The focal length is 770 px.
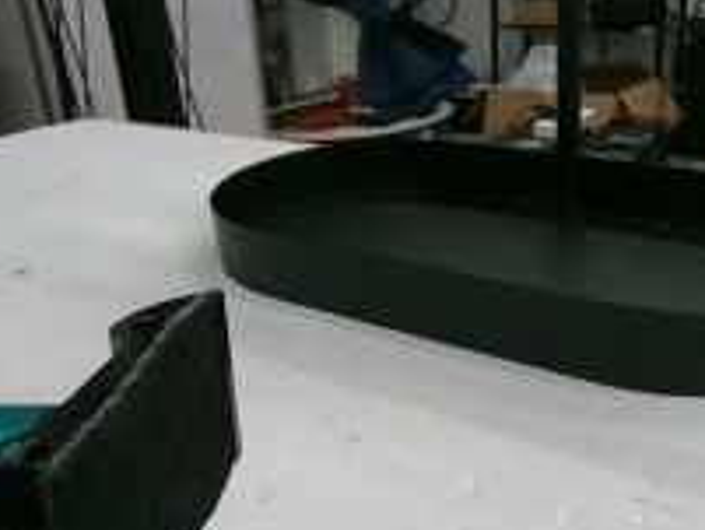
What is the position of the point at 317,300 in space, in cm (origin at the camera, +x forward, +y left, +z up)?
(31.0, 1.3, -1.4)

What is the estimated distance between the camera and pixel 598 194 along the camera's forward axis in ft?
1.238

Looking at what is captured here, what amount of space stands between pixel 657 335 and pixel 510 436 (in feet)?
0.183

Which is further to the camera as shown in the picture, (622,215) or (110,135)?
(110,135)

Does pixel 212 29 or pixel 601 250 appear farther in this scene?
pixel 212 29

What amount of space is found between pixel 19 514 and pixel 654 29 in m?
3.090

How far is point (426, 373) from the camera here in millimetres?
259

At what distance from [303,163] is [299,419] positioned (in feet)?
0.706

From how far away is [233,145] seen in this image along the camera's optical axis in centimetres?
60.4

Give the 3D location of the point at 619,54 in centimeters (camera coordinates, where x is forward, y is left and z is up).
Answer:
(282.9, -101.7, 80.3)

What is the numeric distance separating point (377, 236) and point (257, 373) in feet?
0.441

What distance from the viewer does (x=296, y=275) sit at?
12.30 inches

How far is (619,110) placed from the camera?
2358 mm

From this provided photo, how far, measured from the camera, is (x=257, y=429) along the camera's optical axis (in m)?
0.239

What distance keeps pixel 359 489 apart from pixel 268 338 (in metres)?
0.100

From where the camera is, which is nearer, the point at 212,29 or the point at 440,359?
the point at 440,359

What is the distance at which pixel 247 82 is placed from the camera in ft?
7.782

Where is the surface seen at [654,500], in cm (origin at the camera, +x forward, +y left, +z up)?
(18.8, -7.9, -6.1)

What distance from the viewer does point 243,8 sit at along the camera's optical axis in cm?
230.7

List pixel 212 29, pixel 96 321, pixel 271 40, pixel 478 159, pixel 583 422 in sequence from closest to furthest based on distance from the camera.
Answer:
pixel 583 422, pixel 96 321, pixel 478 159, pixel 212 29, pixel 271 40

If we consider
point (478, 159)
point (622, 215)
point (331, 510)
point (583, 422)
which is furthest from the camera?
point (478, 159)

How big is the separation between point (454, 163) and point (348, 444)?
0.762 ft

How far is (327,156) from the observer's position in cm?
43.3
